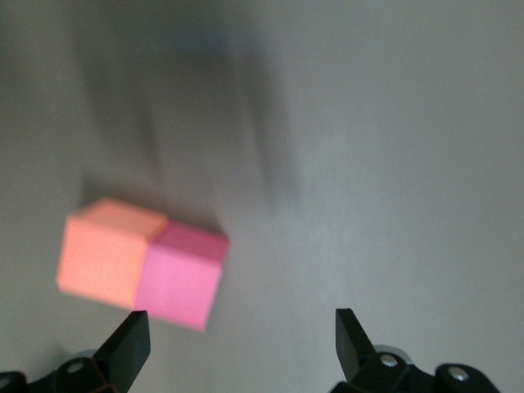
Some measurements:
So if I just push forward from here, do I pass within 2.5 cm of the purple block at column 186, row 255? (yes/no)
no
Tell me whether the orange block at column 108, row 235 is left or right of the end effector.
The orange block at column 108, row 235 lies to the gripper's left.
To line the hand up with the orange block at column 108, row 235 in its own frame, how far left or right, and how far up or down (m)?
Aligning the claw with the orange block at column 108, row 235 in the gripper's frame takes 0.108 m left and 0.021 m up.
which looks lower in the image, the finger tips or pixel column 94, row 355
In the image, pixel column 94, row 355 appears lower than the finger tips.
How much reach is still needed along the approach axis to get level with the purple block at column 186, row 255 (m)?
In the pointing direction, the distance still to close between the jaws and the purple block at column 186, row 255 is 0.089 m.
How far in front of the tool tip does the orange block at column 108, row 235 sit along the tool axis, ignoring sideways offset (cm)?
To be level with the orange block at column 108, row 235, the gripper must still advance 8.3 cm.
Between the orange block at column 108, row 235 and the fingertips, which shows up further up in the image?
In the image, the orange block at column 108, row 235 appears further up.
